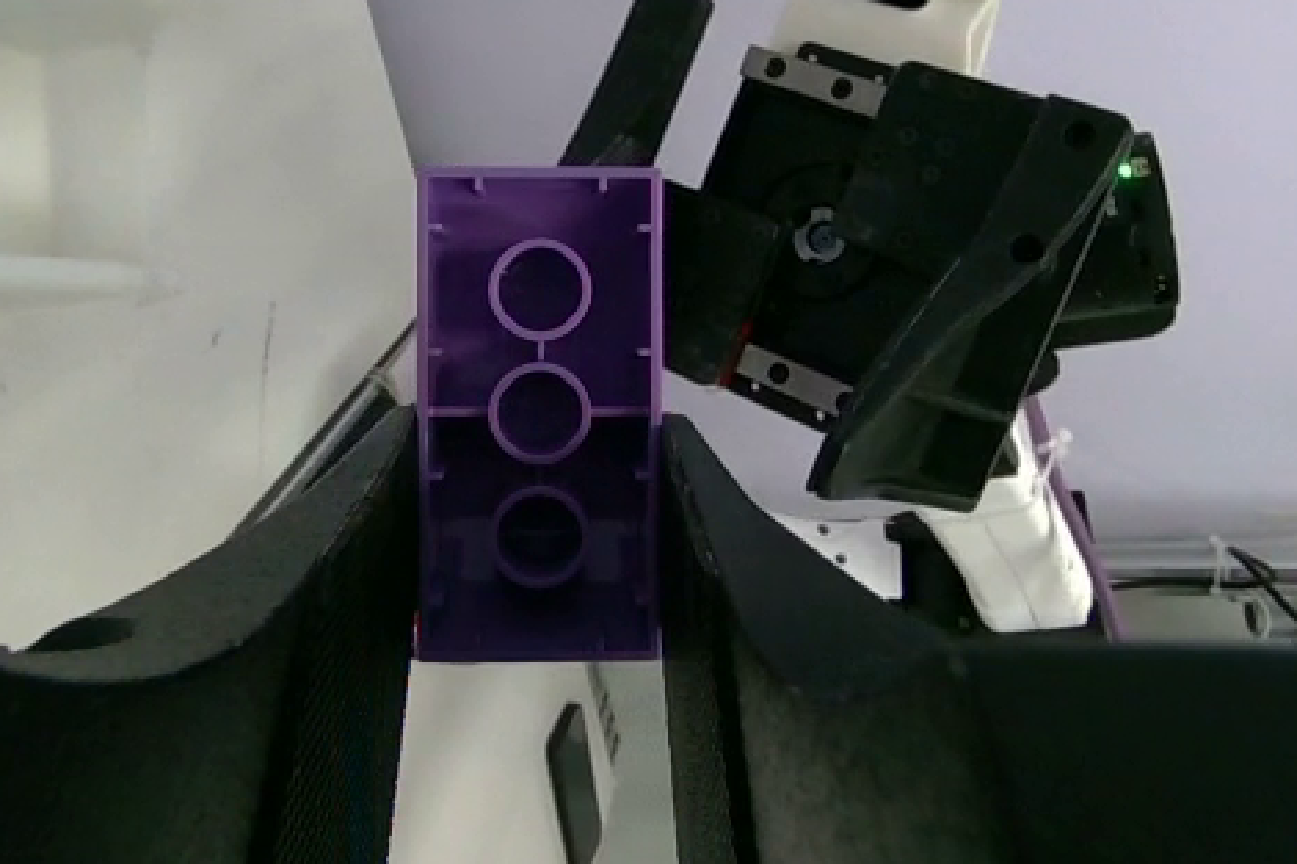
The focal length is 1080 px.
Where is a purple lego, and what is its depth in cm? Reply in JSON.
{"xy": [542, 260], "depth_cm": 13.6}
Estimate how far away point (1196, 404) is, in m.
0.775
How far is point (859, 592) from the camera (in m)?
0.086
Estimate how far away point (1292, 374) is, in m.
0.746
